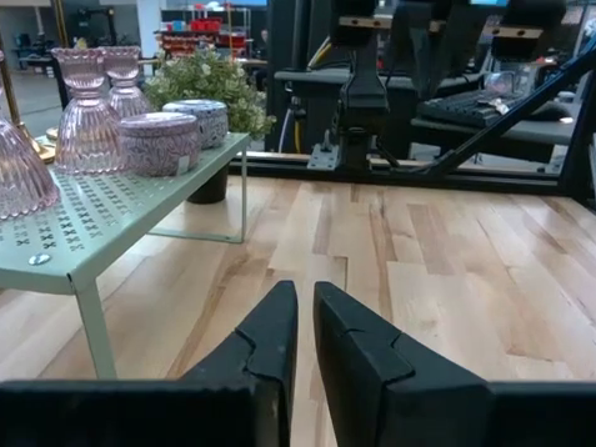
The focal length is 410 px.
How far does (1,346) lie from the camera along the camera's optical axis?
0.319 metres

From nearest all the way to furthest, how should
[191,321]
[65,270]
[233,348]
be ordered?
[233,348], [65,270], [191,321]

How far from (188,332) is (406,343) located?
12.19 inches

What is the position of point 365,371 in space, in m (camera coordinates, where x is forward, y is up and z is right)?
(0.067, -0.024, 0.011)

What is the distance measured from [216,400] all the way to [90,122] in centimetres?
34.2

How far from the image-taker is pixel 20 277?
177 millimetres

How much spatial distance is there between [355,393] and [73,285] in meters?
0.152

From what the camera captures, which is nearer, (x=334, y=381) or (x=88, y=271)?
(x=334, y=381)

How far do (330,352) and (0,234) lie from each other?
21.1cm

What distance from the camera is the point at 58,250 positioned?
0.194m

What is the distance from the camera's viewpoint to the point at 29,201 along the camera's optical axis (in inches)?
9.32

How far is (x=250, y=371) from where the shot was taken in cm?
6.0

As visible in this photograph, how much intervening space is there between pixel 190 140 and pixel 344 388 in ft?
0.929

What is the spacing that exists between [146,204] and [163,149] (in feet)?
0.254

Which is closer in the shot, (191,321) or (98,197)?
(98,197)

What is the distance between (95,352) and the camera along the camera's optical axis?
0.192 m

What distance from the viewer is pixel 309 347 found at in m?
0.334

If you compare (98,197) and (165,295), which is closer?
(98,197)

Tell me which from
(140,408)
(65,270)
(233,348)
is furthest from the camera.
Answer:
(65,270)

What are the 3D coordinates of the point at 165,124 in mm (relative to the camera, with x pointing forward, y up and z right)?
(313, 78, -105)

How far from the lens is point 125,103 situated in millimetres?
344

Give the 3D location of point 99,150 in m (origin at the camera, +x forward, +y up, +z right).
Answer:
(0.321, 0.060, -0.164)

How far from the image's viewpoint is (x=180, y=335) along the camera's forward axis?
1.130 feet
